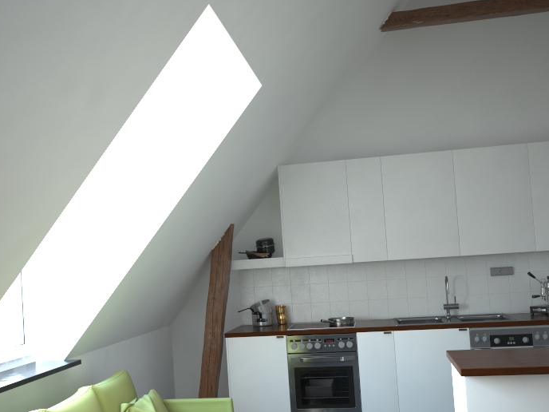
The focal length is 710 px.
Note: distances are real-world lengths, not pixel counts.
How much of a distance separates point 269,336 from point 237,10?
337cm

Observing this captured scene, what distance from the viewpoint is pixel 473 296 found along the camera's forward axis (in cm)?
652

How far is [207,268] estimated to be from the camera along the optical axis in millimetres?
6659

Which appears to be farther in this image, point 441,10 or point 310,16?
point 441,10

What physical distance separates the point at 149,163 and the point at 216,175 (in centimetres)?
53

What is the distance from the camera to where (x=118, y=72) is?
8.71 feet

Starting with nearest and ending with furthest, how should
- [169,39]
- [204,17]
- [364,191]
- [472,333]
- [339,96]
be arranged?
[169,39], [204,17], [472,333], [364,191], [339,96]

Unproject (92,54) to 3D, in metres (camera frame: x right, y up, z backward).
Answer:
(-0.62, 0.52, -2.41)

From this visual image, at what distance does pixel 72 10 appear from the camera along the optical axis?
7.04 feet

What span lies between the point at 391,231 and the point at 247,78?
2512mm

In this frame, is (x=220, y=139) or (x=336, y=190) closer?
(x=220, y=139)

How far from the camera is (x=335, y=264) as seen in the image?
22.0ft

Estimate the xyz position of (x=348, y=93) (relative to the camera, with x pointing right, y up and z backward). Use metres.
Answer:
(0.69, 1.06, -6.81)

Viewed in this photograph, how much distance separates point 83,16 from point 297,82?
2990mm

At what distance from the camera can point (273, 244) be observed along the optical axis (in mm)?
6580

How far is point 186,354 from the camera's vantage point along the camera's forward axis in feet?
22.4

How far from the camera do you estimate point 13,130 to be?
227 centimetres

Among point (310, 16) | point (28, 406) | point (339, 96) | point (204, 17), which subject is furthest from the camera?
point (339, 96)

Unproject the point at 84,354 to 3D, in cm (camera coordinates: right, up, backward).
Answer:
(-131, -102, -477)

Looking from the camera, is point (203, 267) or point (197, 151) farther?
point (203, 267)

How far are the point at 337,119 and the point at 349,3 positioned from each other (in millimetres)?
1926

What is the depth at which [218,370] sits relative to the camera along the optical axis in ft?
20.4

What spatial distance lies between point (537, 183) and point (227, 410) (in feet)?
10.6
